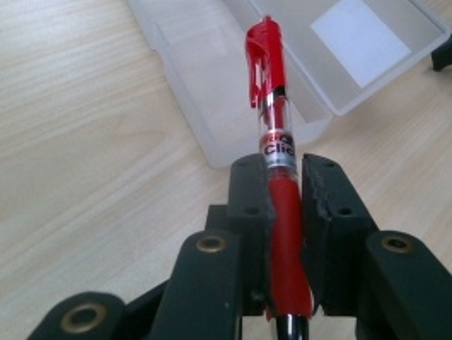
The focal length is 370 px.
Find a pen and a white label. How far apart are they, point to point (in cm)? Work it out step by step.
Pen: pixel (290, 310), depth ≈ 8.4 cm
White label: pixel (365, 46), depth ≈ 20.6 cm
Difference in the image plane ≈ 11.3 cm
Depth difference = 20.6 - 8.4 = 12.2 cm
Total distance = sqrt(difference in the image plane^2 + depth difference^2) = sqrt(11.3^2 + 12.2^2) = 16.6 cm
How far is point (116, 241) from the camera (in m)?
0.157
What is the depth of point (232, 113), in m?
0.212
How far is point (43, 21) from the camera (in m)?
0.223
